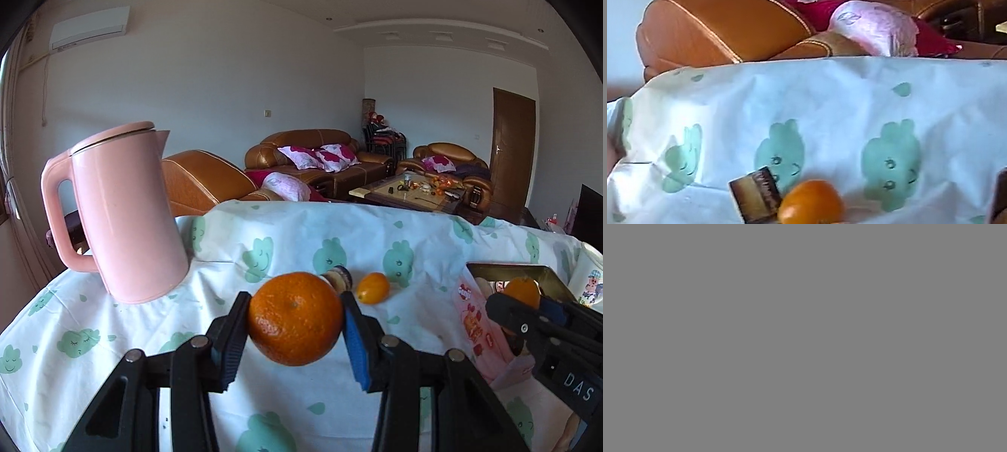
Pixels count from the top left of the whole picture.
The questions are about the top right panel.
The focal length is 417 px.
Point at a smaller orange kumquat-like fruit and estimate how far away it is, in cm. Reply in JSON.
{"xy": [809, 206], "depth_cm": 25.2}
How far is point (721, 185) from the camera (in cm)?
33.0
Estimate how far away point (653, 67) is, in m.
1.807
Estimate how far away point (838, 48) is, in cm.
114.0
